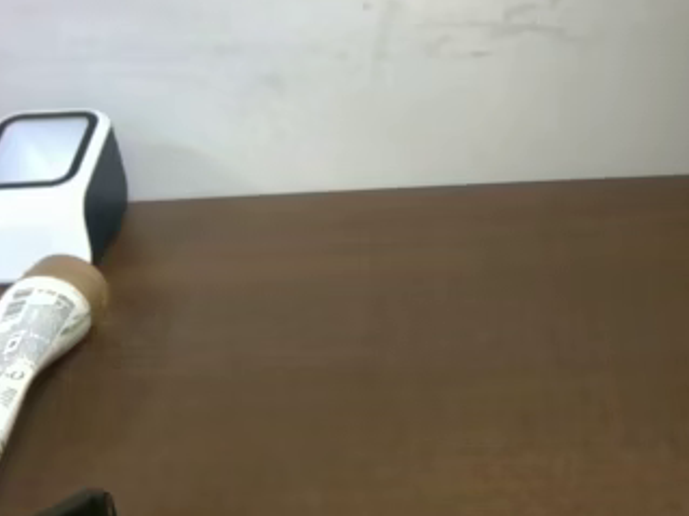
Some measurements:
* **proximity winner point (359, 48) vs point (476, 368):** Point (476, 368)
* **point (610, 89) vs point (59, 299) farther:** Point (610, 89)
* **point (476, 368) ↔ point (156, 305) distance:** 22.6 cm
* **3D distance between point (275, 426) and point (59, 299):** 14.8 cm
